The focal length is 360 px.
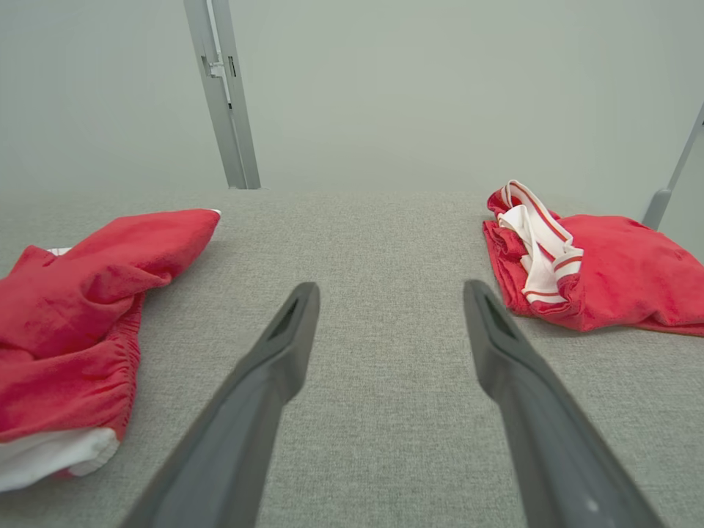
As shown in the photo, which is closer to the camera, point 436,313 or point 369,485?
point 369,485

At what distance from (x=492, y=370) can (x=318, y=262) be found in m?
0.253

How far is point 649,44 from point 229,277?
880 mm

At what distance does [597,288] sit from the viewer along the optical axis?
0.852 feet

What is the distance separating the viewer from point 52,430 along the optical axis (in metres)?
0.163

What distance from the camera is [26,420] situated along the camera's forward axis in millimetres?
164

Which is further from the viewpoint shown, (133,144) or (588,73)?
(133,144)

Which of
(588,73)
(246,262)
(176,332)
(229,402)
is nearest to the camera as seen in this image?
(229,402)

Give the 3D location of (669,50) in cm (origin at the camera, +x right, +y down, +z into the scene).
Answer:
(62.7, -42.3, 64.9)

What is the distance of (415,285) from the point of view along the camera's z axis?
29.6 cm

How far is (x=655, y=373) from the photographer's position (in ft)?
0.730

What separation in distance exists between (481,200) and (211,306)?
340mm

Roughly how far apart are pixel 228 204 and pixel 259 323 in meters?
0.223

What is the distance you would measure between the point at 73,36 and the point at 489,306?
3.034 ft

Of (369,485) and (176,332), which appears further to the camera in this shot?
(176,332)

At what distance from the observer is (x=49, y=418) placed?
0.163 metres

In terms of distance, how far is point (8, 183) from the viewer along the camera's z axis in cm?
85.4

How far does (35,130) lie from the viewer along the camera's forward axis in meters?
0.784

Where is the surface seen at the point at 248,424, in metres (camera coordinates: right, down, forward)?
(-0.019, 0.029, 0.067)

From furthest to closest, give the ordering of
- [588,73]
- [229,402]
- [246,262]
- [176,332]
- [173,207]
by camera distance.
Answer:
[588,73] > [173,207] > [246,262] > [176,332] > [229,402]

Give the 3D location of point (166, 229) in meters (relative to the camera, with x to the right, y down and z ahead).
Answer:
(-0.147, -0.027, 0.294)

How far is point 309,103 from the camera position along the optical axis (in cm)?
73.7

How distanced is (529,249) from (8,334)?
35.3cm
